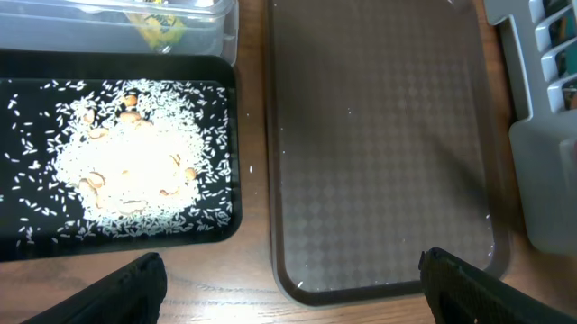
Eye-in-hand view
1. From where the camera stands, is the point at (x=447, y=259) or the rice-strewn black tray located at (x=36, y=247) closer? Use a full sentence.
Of the two, the point at (x=447, y=259) and the rice-strewn black tray located at (x=36, y=247), the one nearest the camera is the point at (x=447, y=259).
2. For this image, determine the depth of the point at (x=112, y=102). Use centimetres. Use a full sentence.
The range from the camera to the point at (x=112, y=102) is 30.5 centimetres.
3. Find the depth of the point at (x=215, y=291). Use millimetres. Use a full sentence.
The point at (x=215, y=291) appears at a camera distance of 299 millimetres.
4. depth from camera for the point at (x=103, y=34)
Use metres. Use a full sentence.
The z-distance from the camera to the point at (x=103, y=34) is 0.261 metres.
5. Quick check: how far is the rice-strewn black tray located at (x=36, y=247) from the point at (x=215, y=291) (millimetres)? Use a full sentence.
Taking depth into account, the rice-strewn black tray located at (x=36, y=247) and the point at (x=215, y=291) are 172 millimetres apart.
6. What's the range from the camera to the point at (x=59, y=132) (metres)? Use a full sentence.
Relative to the camera, the point at (x=59, y=132) sits at a depth of 0.291 metres.
